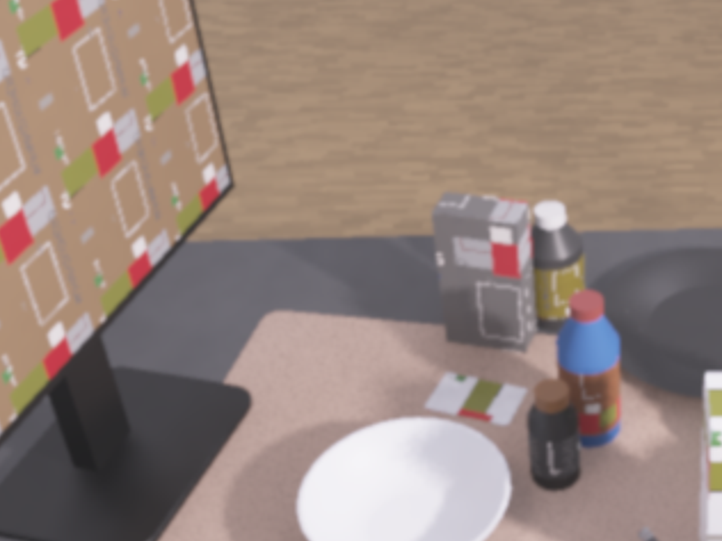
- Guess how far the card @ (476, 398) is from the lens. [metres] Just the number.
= 1.3
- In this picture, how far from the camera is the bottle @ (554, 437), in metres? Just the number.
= 1.1
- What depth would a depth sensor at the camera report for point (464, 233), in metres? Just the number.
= 1.2
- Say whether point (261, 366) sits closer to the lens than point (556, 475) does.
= no
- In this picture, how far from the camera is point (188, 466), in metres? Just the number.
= 1.2
